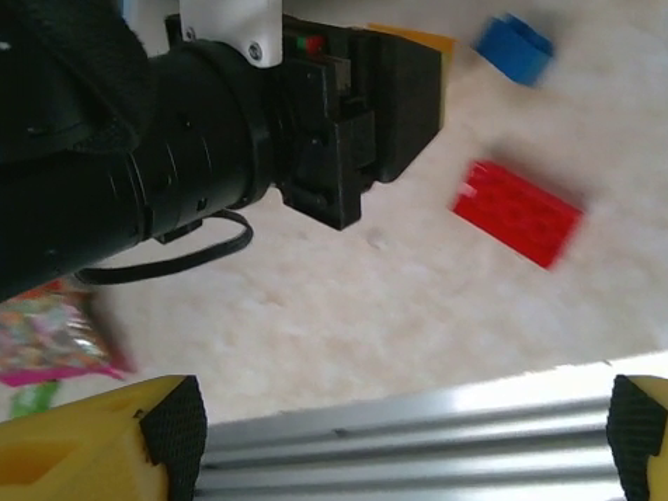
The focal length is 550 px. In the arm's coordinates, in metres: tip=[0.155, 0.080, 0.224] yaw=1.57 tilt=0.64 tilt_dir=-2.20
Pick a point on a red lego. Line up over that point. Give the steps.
Red lego: at (533, 222)
Spot straight below the gripper: (626, 229)
Error right in the picture ~ -0.041 m
Error up in the picture ~ 0.003 m
Picture right, in the arm's axes = (cos(yaw), sin(yaw)) = (cos(1.57), sin(1.57)) = (0.001, 1.000)
Picture up, in the arm's axes = (-sin(yaw), cos(yaw)) = (-1.000, 0.001)
Move = error right * picture right + error up * picture up = -0.041 * (0.001, 1.000) + 0.003 * (-1.000, 0.001) = (-0.003, -0.041) m
Target = tip + move = (0.155, 0.080) + (-0.003, -0.041) = (0.152, 0.039) m
Length of the move = sqrt((-0.003)**2 + (-0.041)**2) = 0.041 m
Lined up already (within 0.02 m)? 0.041 >= 0.02, so no
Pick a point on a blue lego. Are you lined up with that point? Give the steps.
Blue lego: at (518, 51)
Spot straight below the gripper: (626, 229)
Error right in the picture ~ -0.047 m
Error up in the picture ~ 0.089 m
Picture right, in the arm's axes = (cos(yaw), sin(yaw)) = (cos(1.57), sin(1.57)) = (0.001, 1.000)
Picture up, in the arm's axes = (-sin(yaw), cos(yaw)) = (-1.000, 0.001)
Move = error right * picture right + error up * picture up = -0.047 * (0.001, 1.000) + 0.089 * (-1.000, 0.001) = (-0.089, -0.047) m
Target = tip + move = (0.155, 0.080) + (-0.089, -0.047) = (0.066, 0.033) m
Length of the move = sqrt((-0.089)**2 + (-0.047)**2) = 0.101 m
Lined up (within 0.02 m)? 0.101 >= 0.02, so no
